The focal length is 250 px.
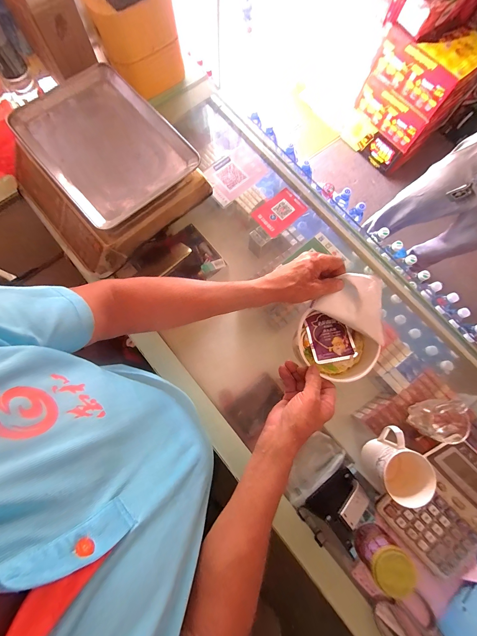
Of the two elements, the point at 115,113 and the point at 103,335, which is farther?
the point at 115,113

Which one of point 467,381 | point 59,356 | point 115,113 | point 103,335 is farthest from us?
point 467,381

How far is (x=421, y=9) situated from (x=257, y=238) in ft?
4.531

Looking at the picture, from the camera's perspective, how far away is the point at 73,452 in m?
0.185

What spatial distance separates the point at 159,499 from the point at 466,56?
1967 mm

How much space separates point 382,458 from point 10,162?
962mm

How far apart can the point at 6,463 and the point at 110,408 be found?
0.089 m

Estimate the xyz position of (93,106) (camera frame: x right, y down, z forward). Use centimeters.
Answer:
(-30.3, -44.4, 52.8)

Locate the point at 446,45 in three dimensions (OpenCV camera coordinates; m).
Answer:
(0.950, -1.243, 1.150)

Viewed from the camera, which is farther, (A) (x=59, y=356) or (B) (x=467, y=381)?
(B) (x=467, y=381)

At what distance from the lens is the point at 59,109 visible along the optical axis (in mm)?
511

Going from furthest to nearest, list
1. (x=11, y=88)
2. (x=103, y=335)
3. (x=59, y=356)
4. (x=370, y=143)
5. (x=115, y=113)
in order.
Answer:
(x=370, y=143) → (x=11, y=88) → (x=115, y=113) → (x=103, y=335) → (x=59, y=356)

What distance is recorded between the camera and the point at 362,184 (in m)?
1.674

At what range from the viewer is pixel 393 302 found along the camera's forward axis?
2.789 ft

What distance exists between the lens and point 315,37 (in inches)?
58.01

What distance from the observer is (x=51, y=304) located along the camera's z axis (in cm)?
25.7

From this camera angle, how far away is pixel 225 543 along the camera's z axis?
32.0cm

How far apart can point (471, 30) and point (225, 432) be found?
2.009 metres

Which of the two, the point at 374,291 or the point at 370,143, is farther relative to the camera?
the point at 370,143

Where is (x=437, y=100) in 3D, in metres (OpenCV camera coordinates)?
(0.962, -1.049, 1.219)

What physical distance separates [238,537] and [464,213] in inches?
45.87

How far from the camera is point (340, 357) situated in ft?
1.415

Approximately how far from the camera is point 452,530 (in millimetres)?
438
